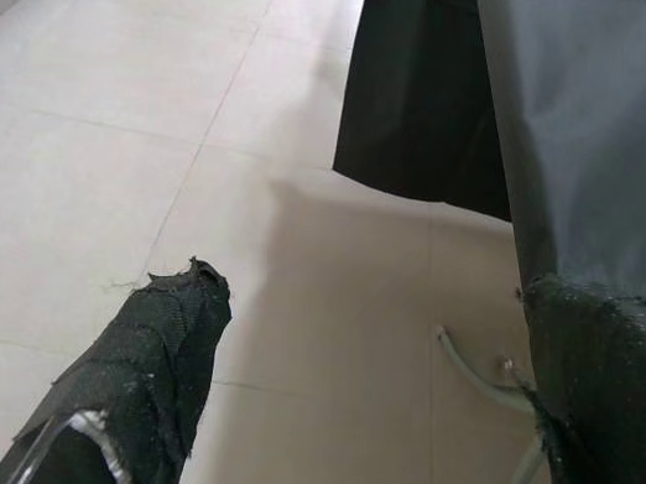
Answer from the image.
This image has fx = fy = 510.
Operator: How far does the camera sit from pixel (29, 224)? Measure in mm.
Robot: 944 millimetres
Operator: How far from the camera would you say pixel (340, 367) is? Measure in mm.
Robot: 837 millimetres
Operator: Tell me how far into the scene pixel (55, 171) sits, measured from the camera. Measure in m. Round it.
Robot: 1.04 metres
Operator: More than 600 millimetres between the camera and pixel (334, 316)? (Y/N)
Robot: Y
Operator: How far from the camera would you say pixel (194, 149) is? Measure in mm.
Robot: 1148 millimetres
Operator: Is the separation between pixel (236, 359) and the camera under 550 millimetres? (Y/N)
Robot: N
